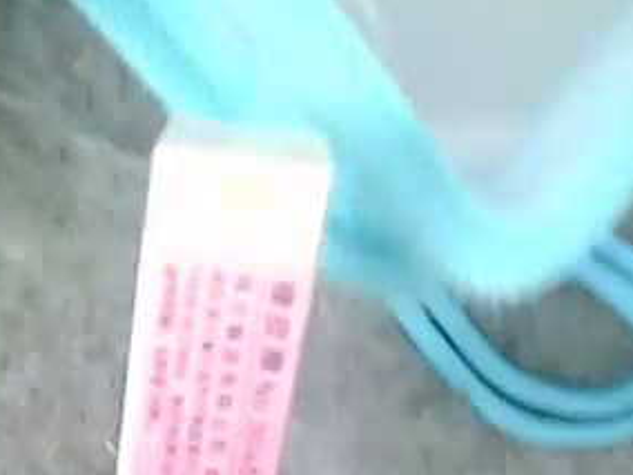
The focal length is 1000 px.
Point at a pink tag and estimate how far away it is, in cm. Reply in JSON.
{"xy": [217, 366], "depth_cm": 11.3}
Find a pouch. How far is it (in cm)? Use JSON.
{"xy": [511, 56], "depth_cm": 20.8}
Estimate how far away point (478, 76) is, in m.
0.208
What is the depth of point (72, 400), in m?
0.222
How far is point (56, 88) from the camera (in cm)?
20.5
